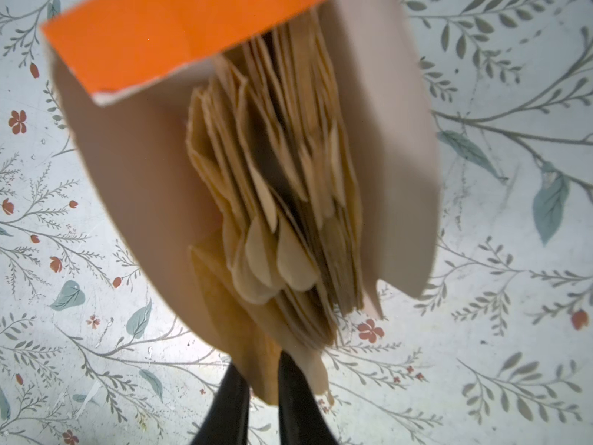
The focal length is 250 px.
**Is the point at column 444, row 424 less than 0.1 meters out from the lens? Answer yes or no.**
no

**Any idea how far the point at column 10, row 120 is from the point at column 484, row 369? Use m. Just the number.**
0.351

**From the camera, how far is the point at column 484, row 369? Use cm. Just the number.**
16.3

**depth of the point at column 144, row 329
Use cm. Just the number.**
17.1

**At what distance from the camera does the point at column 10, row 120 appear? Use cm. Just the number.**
15.5

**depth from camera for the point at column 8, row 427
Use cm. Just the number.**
18.8

